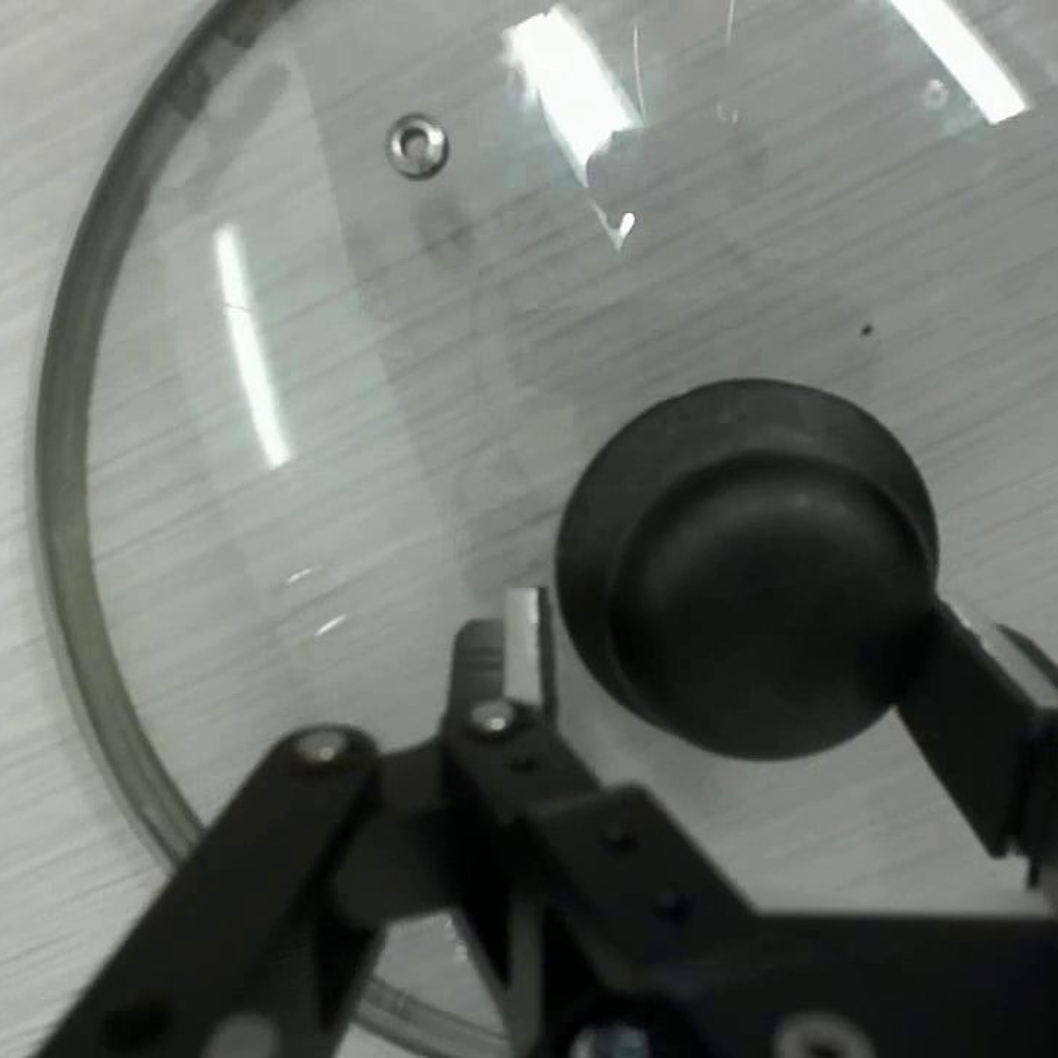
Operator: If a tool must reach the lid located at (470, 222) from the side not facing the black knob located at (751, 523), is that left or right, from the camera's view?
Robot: left
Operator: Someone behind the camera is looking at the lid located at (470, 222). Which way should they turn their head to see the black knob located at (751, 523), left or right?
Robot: right
